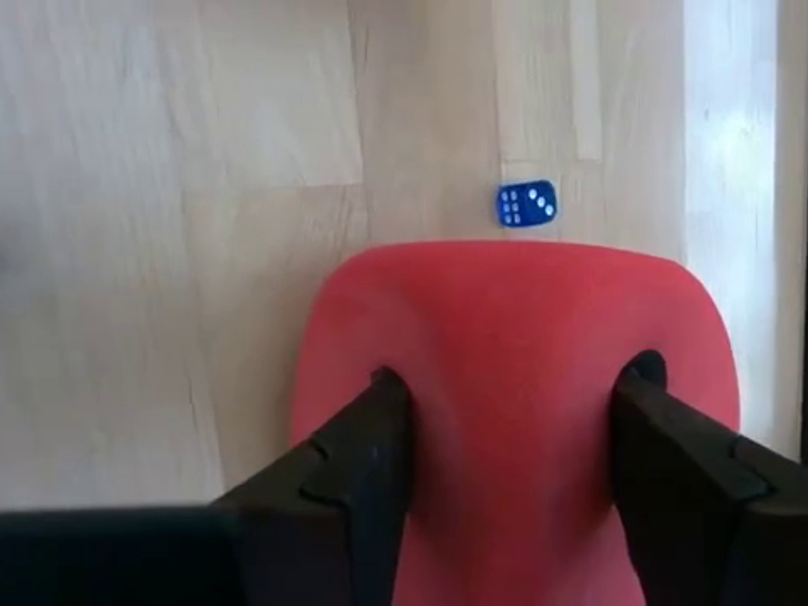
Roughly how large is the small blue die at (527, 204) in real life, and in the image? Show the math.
Actual span ≈ 1.9 cm
Opposite edges: (495, 204), (556, 204)
Span in pixels = 556 - 495 = 61 px
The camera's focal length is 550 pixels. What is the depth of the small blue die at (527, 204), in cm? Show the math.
Distance from the camera = focal length · actual span / span in pixels = 550 · 1.9 / 61 = 17.1 cm
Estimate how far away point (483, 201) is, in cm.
16.0
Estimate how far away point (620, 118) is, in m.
0.182
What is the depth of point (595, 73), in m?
0.174
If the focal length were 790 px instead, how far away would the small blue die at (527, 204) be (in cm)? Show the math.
Distance from the camera = focal length · actual span / span in pixels = 790 · 1.9 / 61 = 24.6 cm
